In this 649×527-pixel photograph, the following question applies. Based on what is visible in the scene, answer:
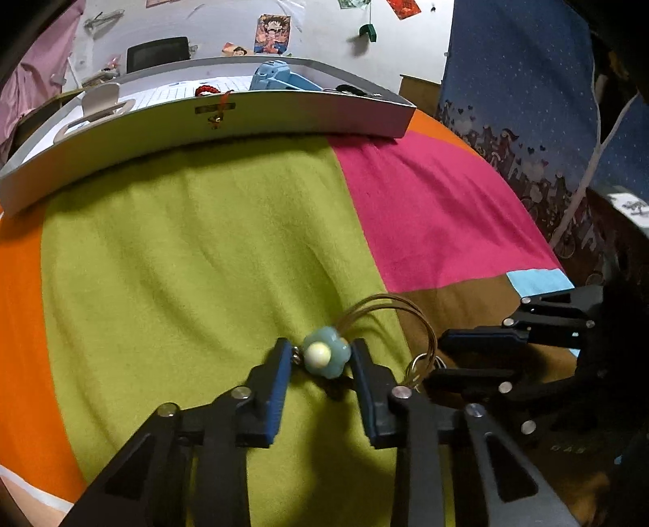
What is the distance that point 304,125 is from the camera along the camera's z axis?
144mm

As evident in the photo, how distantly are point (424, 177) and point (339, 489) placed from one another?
0.742 feet

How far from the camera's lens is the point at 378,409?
0.227 feet

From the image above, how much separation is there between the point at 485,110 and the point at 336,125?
37.20 inches

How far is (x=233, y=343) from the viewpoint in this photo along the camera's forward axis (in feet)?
0.339

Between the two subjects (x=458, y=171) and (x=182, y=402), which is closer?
(x=182, y=402)

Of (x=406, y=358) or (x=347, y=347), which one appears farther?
(x=406, y=358)

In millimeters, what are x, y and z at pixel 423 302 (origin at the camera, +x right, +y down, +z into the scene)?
(66, 13, 152)

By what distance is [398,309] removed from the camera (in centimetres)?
14.3

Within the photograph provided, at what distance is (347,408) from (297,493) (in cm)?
4.9

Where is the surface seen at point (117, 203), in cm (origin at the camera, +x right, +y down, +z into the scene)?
(-11.7, -4.5, 10.2)

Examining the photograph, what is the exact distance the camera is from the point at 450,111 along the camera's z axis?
78.7 centimetres

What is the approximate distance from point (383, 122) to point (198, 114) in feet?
0.456

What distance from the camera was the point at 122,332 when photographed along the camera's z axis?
8.6 centimetres

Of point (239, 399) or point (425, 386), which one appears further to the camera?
point (425, 386)

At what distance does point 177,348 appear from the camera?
94mm

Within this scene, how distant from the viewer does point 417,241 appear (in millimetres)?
169
